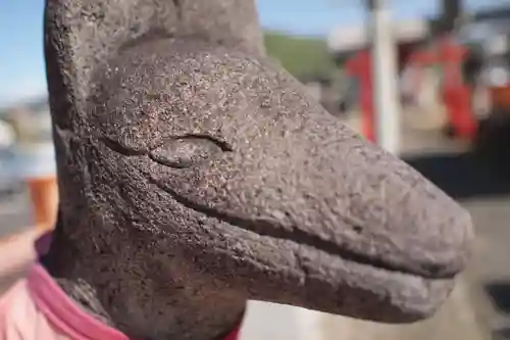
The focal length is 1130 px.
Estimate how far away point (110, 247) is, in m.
0.496
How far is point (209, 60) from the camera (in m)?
0.481
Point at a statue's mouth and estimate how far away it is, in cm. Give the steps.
Location: (303, 238)
Edge pixels: (153, 183), (450, 278)
Size in pixels = √((450 − 153)² + (278 − 183)²) = 312 px
Real size ≈ 12.5 cm
Depth = focal length × real size / size in pixels = 1130 × 12.5 / 312 = 45.3 cm
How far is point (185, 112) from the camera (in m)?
0.472
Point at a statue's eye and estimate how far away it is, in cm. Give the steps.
Location: (188, 151)
Edge pixels: (149, 155), (227, 145)
Size in pixels = √((227 − 149)² + (155 − 145)²) = 79 px
Real size ≈ 3.3 cm
Depth = focal length × real size / size in pixels = 1130 × 3.3 / 79 = 47.2 cm
